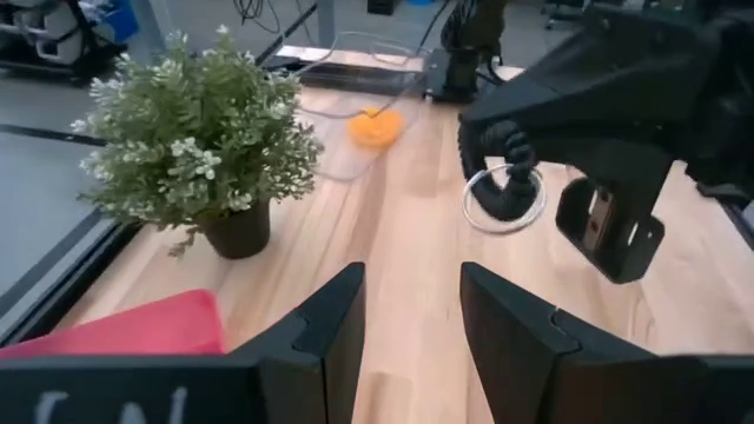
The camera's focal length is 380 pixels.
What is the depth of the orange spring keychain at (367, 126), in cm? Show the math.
Actual size ≈ 9.0 cm
Endpoints: (347, 124), (401, 131)
Size in pixels = √((401 − 347)² + (131 − 124)²) = 54 px
Distance from the camera = focal length × actual size / size in pixels = 380 × 9.0 / 54 = 63.3 cm
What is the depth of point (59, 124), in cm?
217.5
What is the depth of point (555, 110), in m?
0.14
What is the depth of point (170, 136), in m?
0.30
